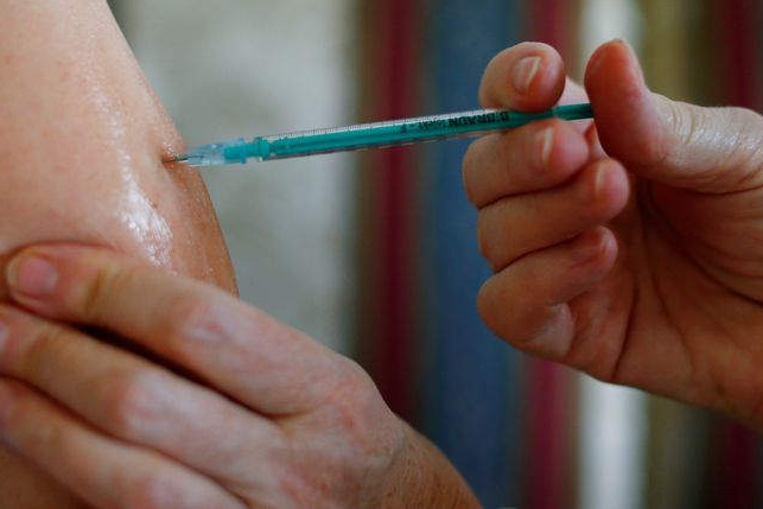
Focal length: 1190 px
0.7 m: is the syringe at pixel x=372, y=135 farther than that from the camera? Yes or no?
no

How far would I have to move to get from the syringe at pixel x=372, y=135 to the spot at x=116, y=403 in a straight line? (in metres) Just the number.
0.095

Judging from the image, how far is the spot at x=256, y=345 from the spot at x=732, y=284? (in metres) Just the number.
0.183

